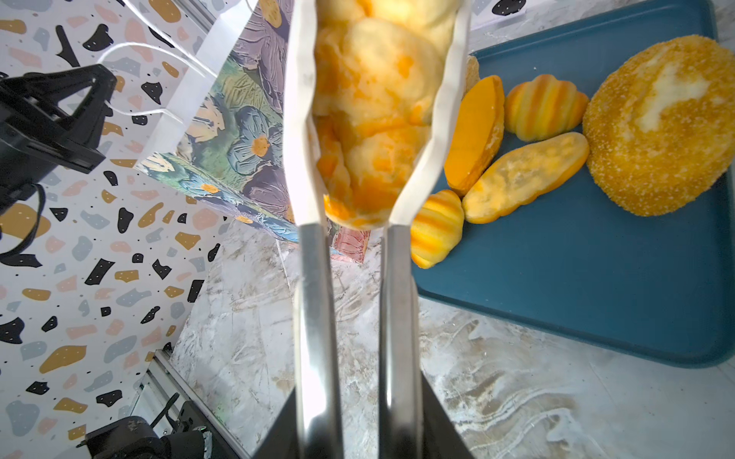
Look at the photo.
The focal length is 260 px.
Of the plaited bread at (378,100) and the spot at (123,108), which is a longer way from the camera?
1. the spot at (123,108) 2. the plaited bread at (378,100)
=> 1
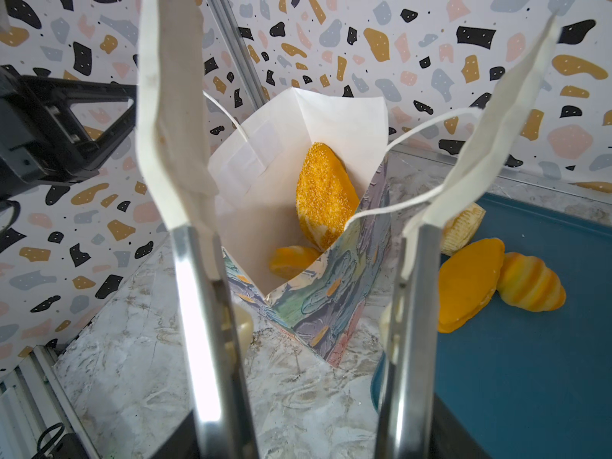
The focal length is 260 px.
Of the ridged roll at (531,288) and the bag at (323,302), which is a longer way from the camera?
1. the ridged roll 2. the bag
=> 1
